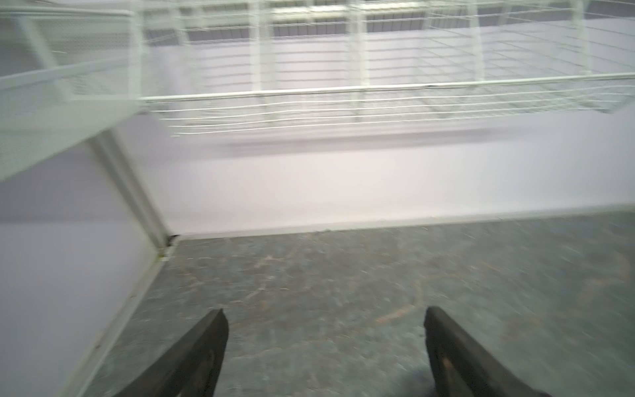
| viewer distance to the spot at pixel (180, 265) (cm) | 44.8 |
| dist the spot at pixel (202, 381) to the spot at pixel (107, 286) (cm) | 47.4 |
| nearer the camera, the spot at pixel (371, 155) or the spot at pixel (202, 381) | spot at pixel (202, 381) |
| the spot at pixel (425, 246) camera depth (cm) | 45.3 |
